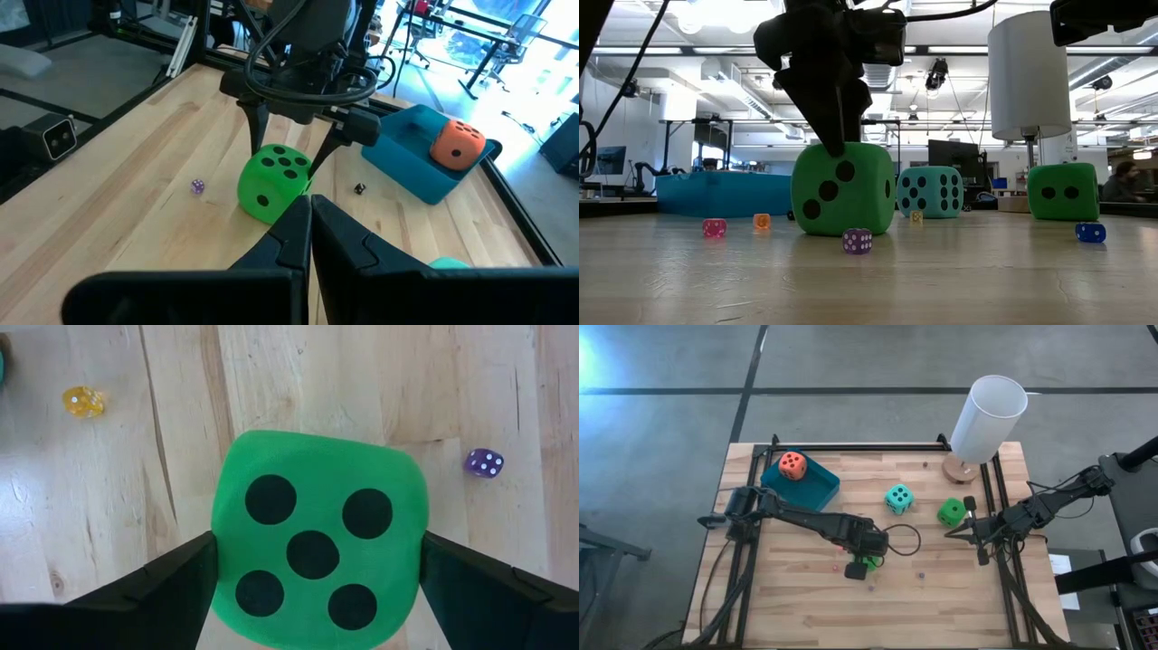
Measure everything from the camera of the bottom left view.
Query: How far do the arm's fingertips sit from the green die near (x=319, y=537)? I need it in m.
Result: About 0.014 meters.
